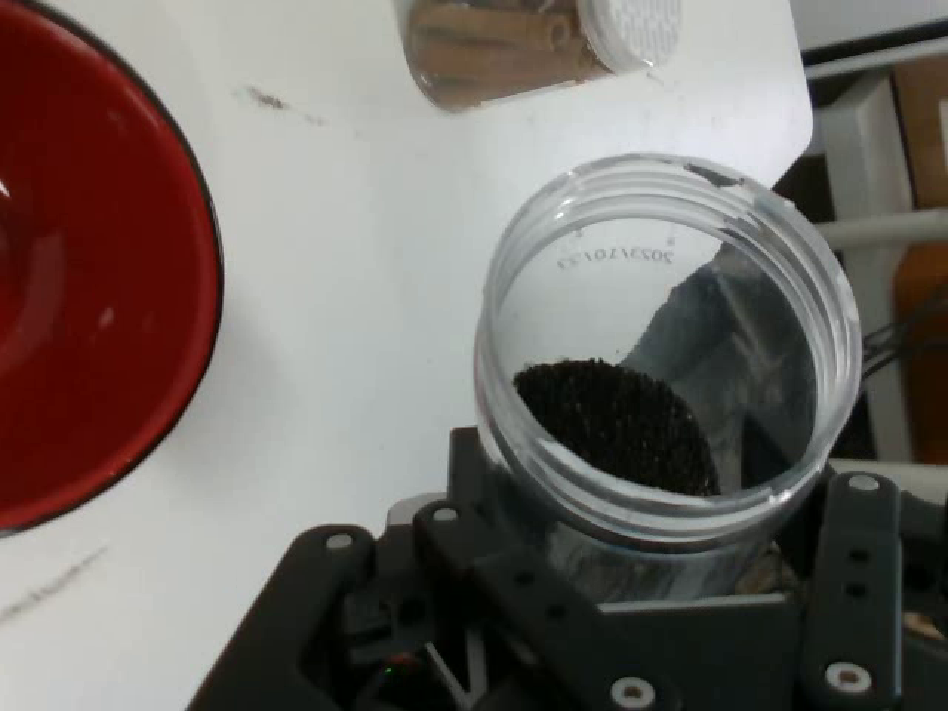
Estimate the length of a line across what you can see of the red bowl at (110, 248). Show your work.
True size ≈ 12.9 cm
Edge pixels: (111, 52), (111, 483)
Size in the image = 483 − 52 = 431 px
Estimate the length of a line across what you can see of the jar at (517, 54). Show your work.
True size ≈ 12.8 cm
Edge pixels: (408, 54), (670, 54)
Size in the image = 670 − 408 = 262 px
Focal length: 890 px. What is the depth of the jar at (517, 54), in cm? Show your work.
Depth = focal length × true size ÷ size in the image = 890 × 12.8 ÷ 262 = 43.5 cm
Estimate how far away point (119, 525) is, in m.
0.338
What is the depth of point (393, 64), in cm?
43.9
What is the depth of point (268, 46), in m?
0.385
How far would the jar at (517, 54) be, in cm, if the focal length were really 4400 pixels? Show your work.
Depth = focal length × true size ÷ size in the image = 4400 × 12.8 ÷ 262 = 215.0 cm
